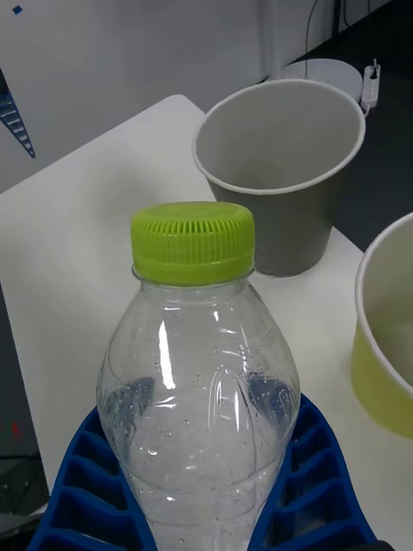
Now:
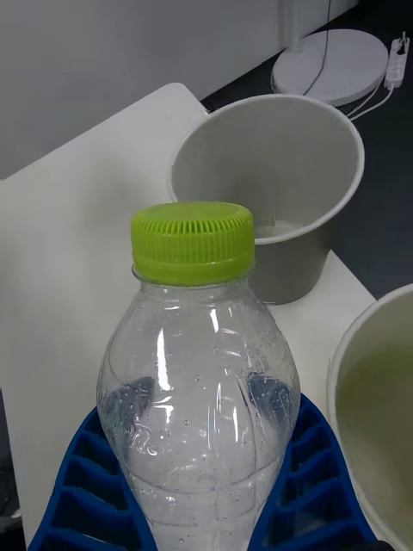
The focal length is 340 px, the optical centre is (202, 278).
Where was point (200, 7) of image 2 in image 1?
[190, 38]
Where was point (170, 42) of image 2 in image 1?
[163, 69]
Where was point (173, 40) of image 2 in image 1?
[165, 66]
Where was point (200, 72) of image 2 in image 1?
[191, 96]
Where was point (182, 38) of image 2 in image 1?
[174, 65]
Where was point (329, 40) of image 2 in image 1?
[308, 67]
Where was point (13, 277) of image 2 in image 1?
[28, 270]
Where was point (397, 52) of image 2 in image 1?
[370, 77]
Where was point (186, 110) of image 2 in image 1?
[189, 117]
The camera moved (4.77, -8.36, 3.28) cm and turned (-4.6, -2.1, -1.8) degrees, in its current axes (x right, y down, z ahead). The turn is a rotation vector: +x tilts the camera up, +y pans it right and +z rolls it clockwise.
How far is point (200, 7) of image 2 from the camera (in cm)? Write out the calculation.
Match in image 1: (190, 38)
Lens distortion: too large to triangulate
Estimated depth ≈ 154.7 cm
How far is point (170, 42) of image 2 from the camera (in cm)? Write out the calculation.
Match in image 1: (163, 69)
Lens distortion: too large to triangulate
Estimated depth ≈ 160.1 cm
